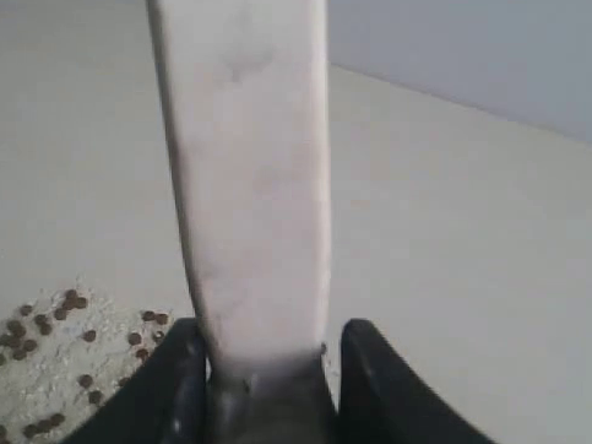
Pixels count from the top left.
How far away does point <140, 205> sit from the point where this was shot? -> 48.6 cm
Please tell me the depth of point <440, 315> as seen from the camera. -> 41.8 cm
What's the distance to point <548, 440> from the camera position? -> 35.9 cm
Tell me the distance from the camera to point <281, 326>. -> 9.9 cm
I want to know how far point <56, 101> is from the camera. -> 58.6 cm
Guess how far point <425, 357> is from the lens. -> 39.4 cm
